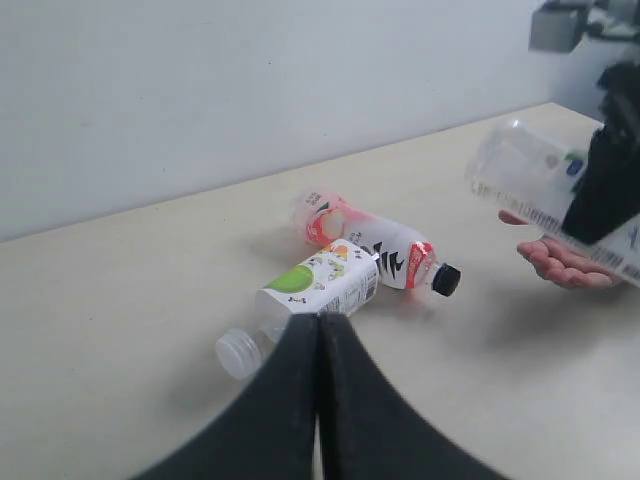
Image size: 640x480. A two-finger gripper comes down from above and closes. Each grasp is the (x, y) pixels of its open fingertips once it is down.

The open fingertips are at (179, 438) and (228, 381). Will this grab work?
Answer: No

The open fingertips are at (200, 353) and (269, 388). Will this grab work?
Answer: Yes

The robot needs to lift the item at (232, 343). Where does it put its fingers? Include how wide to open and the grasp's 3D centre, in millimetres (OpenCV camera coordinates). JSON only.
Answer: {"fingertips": [[214, 384], [263, 344]], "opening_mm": 56, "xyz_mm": [-68, 126, 429]}

